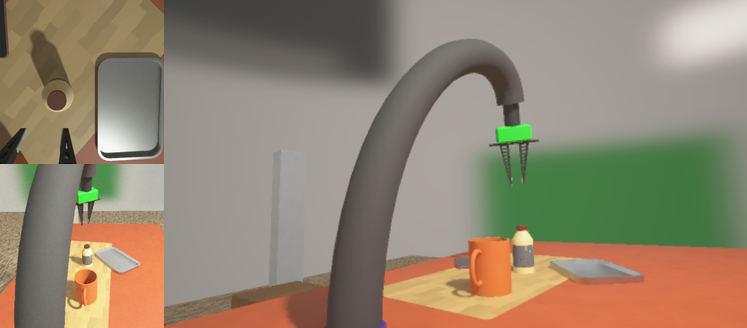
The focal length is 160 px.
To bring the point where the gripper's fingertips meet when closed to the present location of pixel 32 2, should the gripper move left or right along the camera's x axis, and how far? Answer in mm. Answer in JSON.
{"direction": "left", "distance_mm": 75}

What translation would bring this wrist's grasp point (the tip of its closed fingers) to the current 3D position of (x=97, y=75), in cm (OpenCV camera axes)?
(6.6, -5.5, 23.3)

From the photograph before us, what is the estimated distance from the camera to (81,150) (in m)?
0.393

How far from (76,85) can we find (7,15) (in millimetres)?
212

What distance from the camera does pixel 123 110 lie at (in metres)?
0.391

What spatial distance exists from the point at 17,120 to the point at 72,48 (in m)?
0.206

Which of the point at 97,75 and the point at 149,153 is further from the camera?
the point at 149,153

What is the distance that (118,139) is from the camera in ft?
1.304

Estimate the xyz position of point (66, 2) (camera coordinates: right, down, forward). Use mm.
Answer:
(-33, -171, 356)

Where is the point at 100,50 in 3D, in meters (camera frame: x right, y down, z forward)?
(0.041, -0.071, 0.374)

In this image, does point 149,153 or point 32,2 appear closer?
point 32,2

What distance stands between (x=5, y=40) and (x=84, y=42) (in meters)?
0.169

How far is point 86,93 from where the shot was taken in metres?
0.381

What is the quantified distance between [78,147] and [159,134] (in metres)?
0.196

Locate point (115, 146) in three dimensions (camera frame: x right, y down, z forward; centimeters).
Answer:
(8.1, 15.5, 39.9)

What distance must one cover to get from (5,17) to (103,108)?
291mm

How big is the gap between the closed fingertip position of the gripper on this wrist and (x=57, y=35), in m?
0.267

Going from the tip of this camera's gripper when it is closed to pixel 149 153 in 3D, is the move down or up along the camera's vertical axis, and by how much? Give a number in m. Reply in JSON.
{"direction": "down", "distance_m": 0.135}

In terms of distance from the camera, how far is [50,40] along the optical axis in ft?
1.179

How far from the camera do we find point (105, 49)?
37.5 centimetres

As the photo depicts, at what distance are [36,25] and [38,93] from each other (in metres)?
0.148

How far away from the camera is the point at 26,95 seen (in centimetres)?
36.6

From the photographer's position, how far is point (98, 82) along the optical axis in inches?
14.41

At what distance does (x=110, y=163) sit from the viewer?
1.330ft
